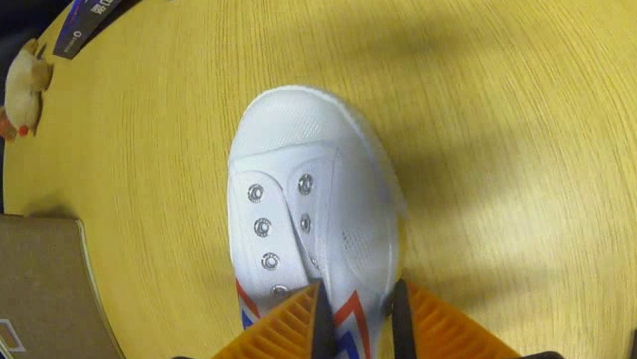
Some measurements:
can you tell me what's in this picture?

a gripper with orange ribbed fingers is at a white sneaker with no laces on a yellowish wooden table, with a brown object, a small figure and a dark box along the left edge.

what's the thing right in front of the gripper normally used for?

wearing on a foot

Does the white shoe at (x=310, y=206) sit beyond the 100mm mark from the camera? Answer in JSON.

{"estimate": true}

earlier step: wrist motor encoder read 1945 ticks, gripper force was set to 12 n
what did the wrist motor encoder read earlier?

the wrist motor encoder read 1945 ticks.

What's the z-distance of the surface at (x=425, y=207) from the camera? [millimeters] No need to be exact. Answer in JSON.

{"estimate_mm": 169}

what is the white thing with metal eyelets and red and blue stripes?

a canvas sneaker

